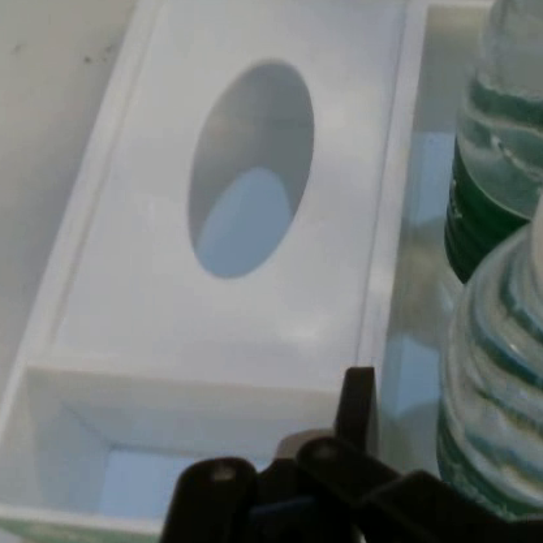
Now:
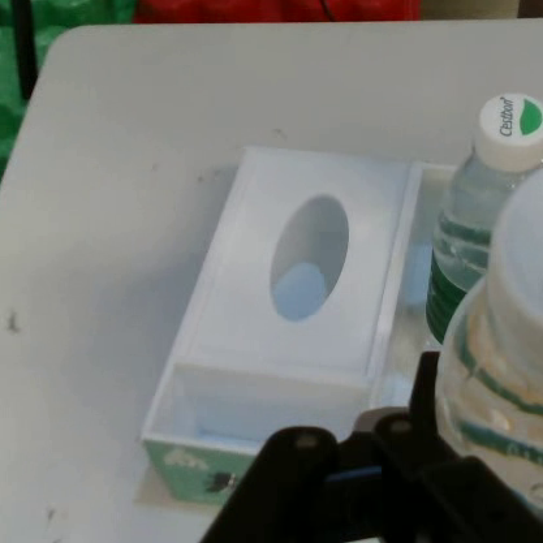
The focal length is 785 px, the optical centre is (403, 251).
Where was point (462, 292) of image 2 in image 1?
[518, 219]
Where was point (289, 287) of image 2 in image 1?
[234, 209]
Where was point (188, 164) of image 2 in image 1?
[75, 30]
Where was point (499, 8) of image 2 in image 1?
out of view
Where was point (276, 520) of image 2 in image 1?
on the gripper
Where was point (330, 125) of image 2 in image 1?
out of view
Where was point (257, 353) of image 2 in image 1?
[168, 341]
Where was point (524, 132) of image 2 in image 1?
out of view
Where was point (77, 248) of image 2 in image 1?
out of view
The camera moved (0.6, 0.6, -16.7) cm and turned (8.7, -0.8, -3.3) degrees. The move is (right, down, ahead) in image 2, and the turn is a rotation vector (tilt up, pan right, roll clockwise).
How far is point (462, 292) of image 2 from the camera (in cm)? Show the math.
Match in image 1: (518, 219)
Lens distortion: small
Corrected for the turn = (518, 219) rotated by (-8.7, 0.8, 3.3) degrees = (528, 346)
Disparity in x = 528 - 462 = 66 px
Pixels from centre = 528 - 403 = 125 px
Depth = (focal length × move right - pixels from centre × move ahead) / disparity = (785 × 0.6 - 125 × (-16.7)) / 66 = (471 - (-2087.5)) / 66 = 2558.5 / 66 = 38.8 cm
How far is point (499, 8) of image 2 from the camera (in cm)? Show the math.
Match in image 1: out of view, so can't triangulate
Estimated depth ≈ 129.4 cm
